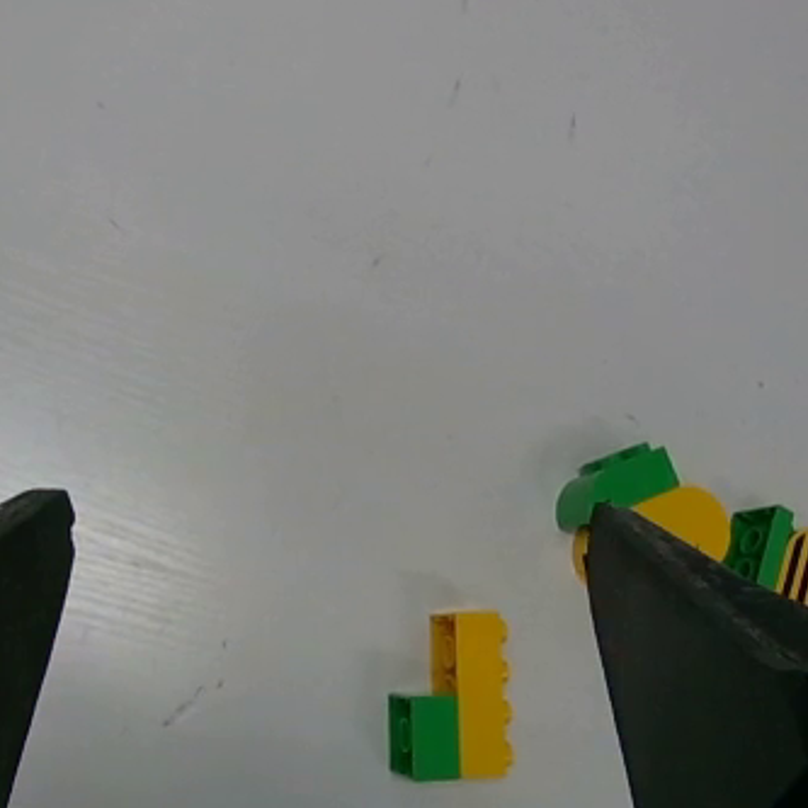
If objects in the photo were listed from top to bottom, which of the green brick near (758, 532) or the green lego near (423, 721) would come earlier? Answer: the green brick
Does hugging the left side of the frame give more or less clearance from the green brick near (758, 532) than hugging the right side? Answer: more
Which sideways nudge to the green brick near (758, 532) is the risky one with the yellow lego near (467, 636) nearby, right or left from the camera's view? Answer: left
